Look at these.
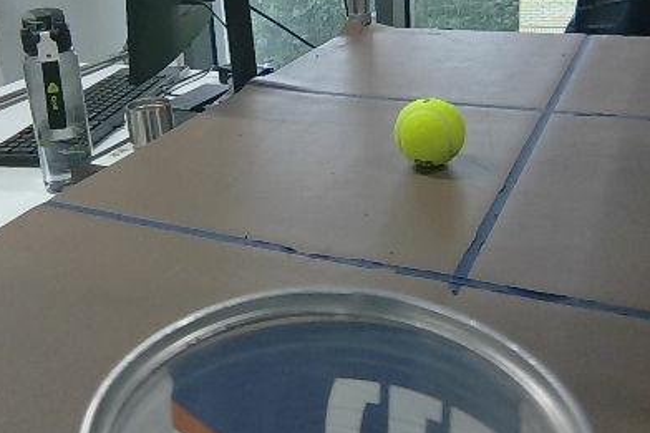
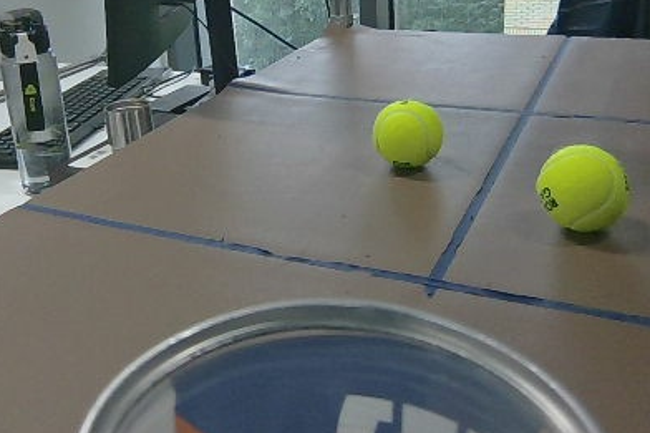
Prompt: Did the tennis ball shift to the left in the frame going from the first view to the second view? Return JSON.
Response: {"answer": "no"}

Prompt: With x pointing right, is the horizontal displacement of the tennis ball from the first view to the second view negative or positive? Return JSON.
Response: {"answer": "positive"}

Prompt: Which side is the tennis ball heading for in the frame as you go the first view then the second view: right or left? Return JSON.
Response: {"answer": "right"}

